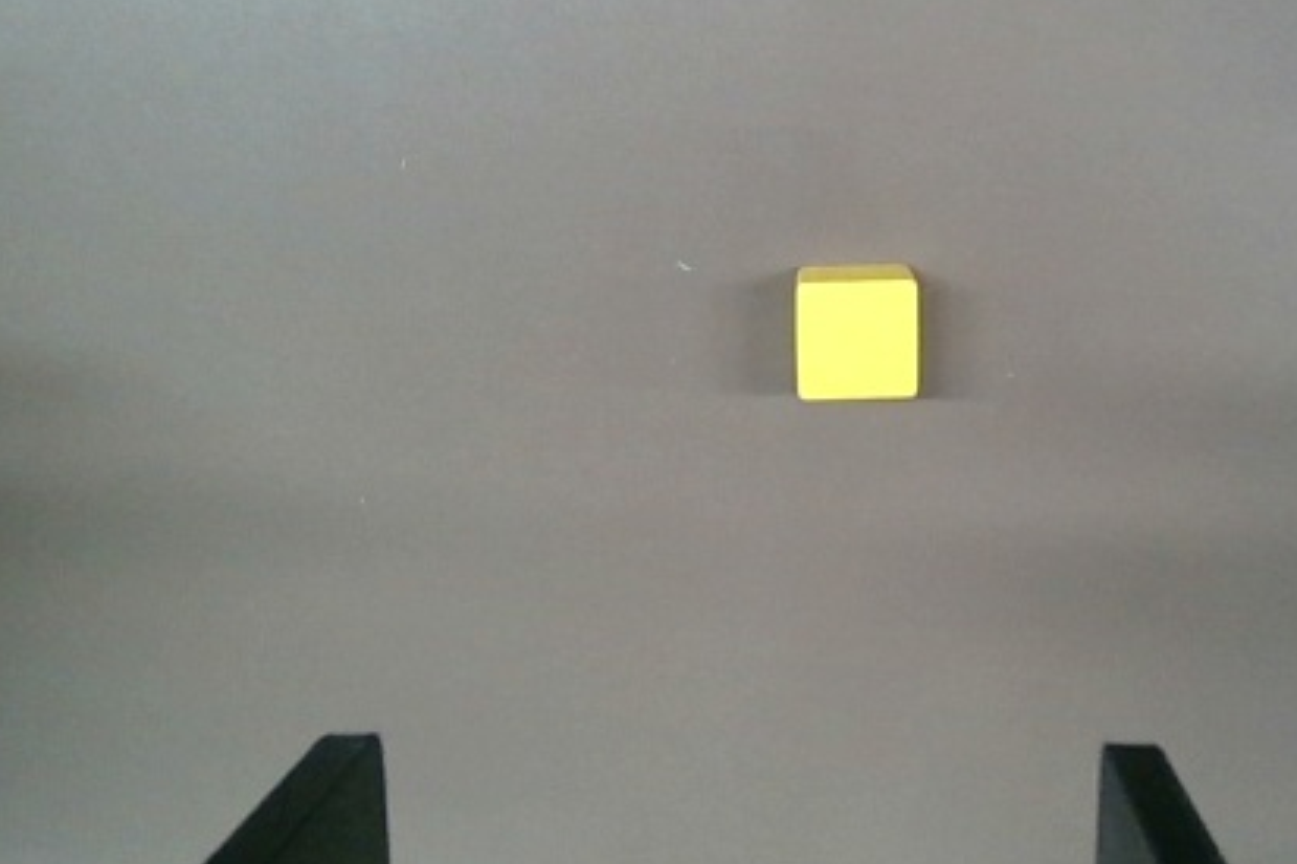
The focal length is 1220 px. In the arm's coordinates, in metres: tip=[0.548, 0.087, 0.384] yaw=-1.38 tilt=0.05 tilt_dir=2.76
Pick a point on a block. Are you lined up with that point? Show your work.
Block: at (858, 334)
Where the gripper would land: (823, 344)
Error right in the picture: about 0.015 m
Error up in the picture: about 0.003 m
Picture right, in the arm's axes = (cos(yaw), sin(yaw)) = (cos(-1.38), sin(-1.38)) = (0.190, -0.982)
Picture up, in the arm's axes = (-sin(yaw), cos(yaw)) = (0.982, 0.190)
Move = error right * picture right + error up * picture up = 0.015 * (0.190, -0.982) + 0.003 * (0.982, 0.190) = (0.006, -0.014) m
Goal = tip + move = (0.548, 0.087) + (0.006, -0.014) = (0.554, 0.073) m
Length of the move = sqrt(0.006^2 + (-0.014)^2) = 0.015 m
Lined up (within 0.02 m)? 0.015 < 0.02, so yes
